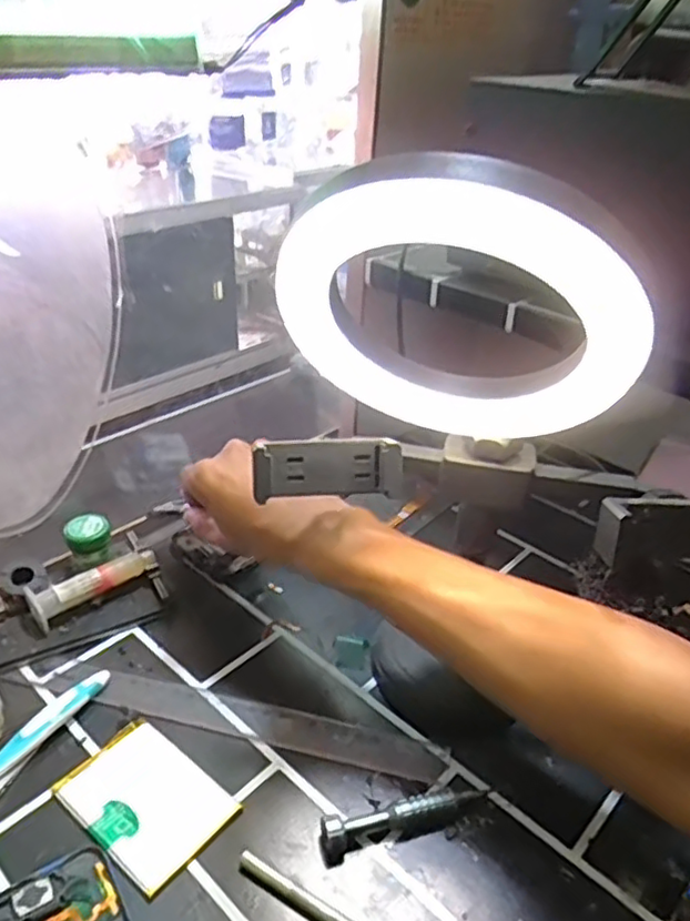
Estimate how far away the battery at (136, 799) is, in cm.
38.6
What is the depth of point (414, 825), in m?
0.370
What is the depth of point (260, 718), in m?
0.430
